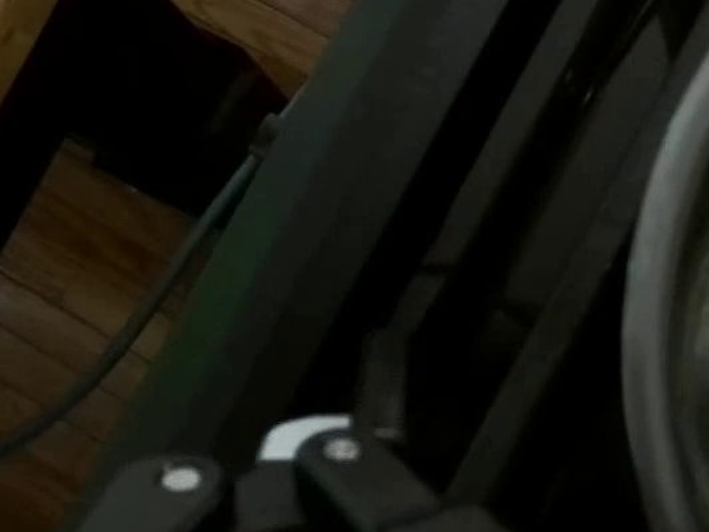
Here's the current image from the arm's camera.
The surface at column 148, row 428 sits 22 cm from the camera.
Checking the surface at column 7, row 408 against the surface at column 266, row 323, the farther from the camera turns out to be the surface at column 7, row 408.
The surface at column 55, row 346 lies at roughly 125 cm from the camera.
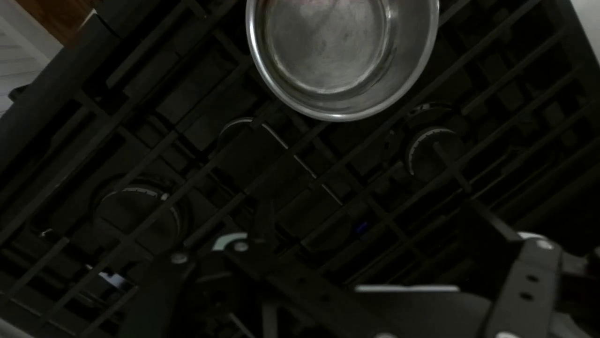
The pot at pixel column 328, row 47 sits 35 cm from the camera.
Checking the surface at column 527, row 233 against the surface at column 389, row 75, the farther from the camera turns out to be the surface at column 527, row 233.
The surface at column 476, row 101 lies at roughly 41 cm from the camera.
